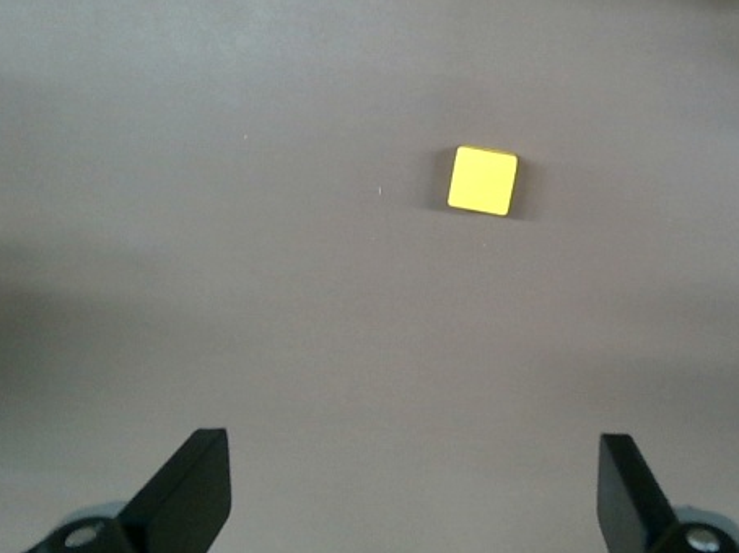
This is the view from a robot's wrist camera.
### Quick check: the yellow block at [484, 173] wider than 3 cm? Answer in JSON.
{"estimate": true}

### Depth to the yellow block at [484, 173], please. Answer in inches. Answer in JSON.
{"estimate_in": 20.4}

